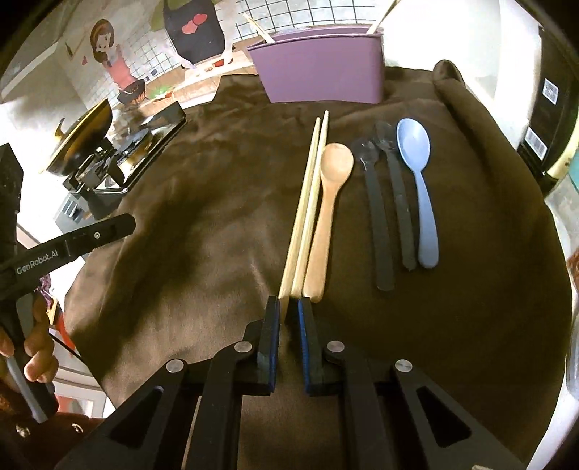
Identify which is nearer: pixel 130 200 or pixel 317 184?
pixel 317 184

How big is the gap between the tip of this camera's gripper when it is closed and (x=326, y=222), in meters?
0.06

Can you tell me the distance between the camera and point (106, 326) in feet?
0.53

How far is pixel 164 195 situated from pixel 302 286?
0.21 metres

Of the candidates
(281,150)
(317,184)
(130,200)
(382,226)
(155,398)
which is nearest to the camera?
(155,398)

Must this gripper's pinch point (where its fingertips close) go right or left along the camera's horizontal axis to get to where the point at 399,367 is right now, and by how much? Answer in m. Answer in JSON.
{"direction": "right", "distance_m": 0.038}

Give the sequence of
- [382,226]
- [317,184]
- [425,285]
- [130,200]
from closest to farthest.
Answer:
[425,285] < [382,226] < [317,184] < [130,200]

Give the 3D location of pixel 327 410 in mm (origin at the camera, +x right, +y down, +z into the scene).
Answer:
(22, 91, 97)

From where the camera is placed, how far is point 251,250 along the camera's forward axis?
163mm

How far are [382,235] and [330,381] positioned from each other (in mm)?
108

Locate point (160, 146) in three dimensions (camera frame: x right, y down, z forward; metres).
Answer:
(-0.232, -0.181, 0.330)

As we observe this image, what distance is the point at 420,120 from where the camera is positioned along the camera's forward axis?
199mm

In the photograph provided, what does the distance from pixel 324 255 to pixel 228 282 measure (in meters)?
0.07

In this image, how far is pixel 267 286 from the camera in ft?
0.47

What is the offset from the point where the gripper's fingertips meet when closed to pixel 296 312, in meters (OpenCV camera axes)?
(0.004, 0.004, 0.001)

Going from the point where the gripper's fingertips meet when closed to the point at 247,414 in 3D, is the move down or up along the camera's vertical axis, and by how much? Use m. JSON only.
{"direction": "down", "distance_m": 0.065}

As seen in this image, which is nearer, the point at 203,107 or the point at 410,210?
the point at 410,210

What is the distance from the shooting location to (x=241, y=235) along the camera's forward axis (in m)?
0.17

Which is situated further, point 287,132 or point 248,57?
point 248,57

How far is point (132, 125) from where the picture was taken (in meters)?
0.63

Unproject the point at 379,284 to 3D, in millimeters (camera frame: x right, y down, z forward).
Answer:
(56, 24, 127)

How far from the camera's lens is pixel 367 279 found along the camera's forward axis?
132mm

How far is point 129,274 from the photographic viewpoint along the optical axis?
18.8cm

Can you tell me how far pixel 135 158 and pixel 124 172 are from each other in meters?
0.04

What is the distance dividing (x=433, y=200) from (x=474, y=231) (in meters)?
0.04

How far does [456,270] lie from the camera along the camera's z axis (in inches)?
4.54

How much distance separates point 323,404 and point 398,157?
0.20 meters
